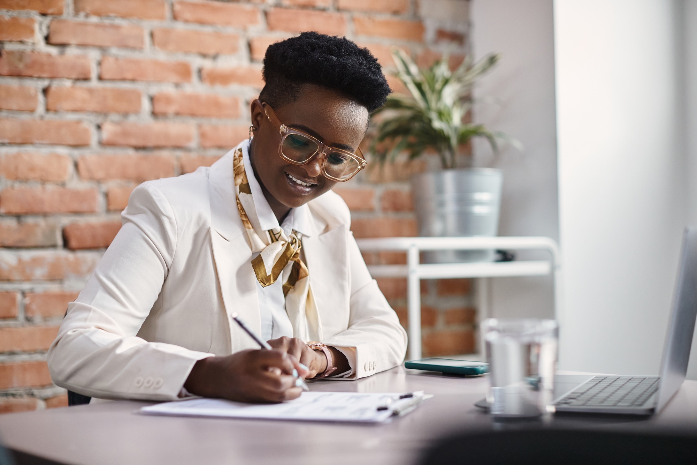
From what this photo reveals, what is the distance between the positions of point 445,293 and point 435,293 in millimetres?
48

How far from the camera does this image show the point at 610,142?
2.20m

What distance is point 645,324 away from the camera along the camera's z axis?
2.27 m

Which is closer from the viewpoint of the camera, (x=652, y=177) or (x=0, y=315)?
(x=0, y=315)

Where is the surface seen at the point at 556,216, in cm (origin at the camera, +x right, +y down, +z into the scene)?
(75, -6, 215)

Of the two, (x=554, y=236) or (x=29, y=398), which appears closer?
(x=29, y=398)

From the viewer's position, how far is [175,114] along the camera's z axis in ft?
6.43

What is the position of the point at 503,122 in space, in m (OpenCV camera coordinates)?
(0.61, -0.44, 2.38)

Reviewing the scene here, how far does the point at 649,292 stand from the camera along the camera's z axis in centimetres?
227

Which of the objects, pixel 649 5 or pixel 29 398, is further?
pixel 649 5

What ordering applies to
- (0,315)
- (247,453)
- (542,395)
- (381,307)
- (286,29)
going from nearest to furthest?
(247,453), (542,395), (381,307), (0,315), (286,29)

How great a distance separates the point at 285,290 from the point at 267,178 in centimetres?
26

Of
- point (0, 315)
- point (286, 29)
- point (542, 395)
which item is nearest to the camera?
point (542, 395)

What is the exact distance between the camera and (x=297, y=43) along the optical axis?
1.32 m

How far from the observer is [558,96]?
7.07 ft

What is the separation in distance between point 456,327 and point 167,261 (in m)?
1.52

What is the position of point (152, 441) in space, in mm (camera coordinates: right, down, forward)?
(-215, 228, 655)

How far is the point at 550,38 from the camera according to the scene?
7.13 ft

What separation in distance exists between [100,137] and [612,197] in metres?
1.79

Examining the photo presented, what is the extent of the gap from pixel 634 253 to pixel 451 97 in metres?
0.91

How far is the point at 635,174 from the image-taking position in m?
2.24

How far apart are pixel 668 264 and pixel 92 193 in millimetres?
2072

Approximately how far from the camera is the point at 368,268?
2.13 m
